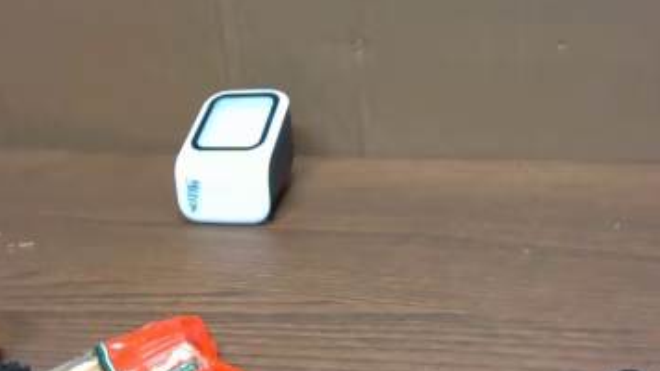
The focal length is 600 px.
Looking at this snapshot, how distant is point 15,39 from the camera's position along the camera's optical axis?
745mm

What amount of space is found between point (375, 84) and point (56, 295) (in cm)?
36.1

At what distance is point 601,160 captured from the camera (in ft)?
1.937

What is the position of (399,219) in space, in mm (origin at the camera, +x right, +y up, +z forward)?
(60, -30, 527)

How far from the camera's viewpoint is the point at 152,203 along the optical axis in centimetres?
60.5

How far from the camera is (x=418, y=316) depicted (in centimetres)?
40.6

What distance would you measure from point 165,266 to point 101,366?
16.7 centimetres

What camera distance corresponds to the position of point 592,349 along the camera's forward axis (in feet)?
1.192

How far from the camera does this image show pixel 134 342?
347mm

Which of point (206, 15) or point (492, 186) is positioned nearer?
point (492, 186)

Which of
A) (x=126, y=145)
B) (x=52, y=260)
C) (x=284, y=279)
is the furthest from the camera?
(x=126, y=145)

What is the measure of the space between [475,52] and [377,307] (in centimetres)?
28.8

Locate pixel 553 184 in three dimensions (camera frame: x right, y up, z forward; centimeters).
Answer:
(20.5, 0.1, 55.7)

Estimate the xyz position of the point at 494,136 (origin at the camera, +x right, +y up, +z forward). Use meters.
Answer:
(0.165, 0.050, 0.611)

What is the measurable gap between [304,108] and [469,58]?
185 mm

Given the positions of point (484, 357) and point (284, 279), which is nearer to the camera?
point (484, 357)

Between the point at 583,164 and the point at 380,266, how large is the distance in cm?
25.8

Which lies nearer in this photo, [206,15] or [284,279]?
[284,279]

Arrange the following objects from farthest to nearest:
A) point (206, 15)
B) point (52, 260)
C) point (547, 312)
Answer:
point (206, 15)
point (52, 260)
point (547, 312)

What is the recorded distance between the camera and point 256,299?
0.440 meters

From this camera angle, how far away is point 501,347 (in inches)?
14.64

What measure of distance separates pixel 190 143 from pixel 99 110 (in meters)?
0.264

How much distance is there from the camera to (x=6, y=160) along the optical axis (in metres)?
0.755
